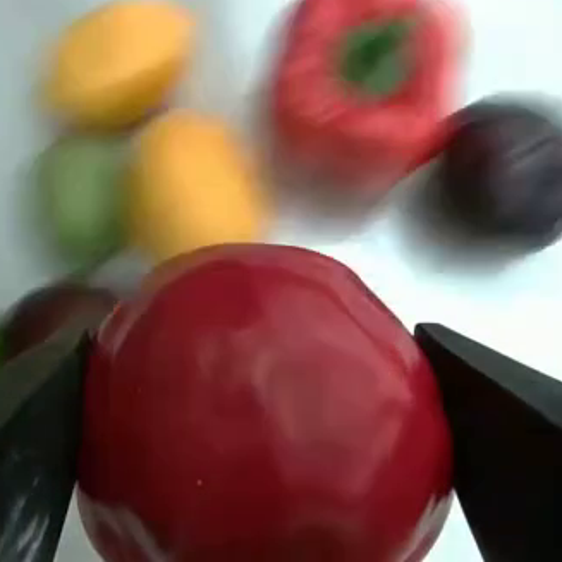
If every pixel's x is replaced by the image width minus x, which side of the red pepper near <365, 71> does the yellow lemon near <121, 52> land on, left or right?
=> right
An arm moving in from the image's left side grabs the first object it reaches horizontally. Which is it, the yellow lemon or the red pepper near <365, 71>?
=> the yellow lemon
